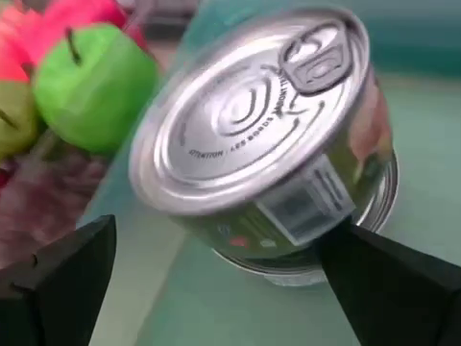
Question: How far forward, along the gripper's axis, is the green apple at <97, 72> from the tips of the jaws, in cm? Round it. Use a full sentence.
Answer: The approach-axis offset between the TCP and the green apple at <97, 72> is 9 cm.

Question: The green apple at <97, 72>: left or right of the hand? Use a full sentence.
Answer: With the gripper as reference, the green apple at <97, 72> sits to the left.

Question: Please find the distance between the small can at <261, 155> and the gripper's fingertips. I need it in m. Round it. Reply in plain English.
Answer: Straight-line range from the fingertips to the small can at <261, 155>: 0.04 m.

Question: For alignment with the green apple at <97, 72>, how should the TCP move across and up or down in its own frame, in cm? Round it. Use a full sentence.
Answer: It's 6 cm to the left and 5 cm up in the gripper's frame.

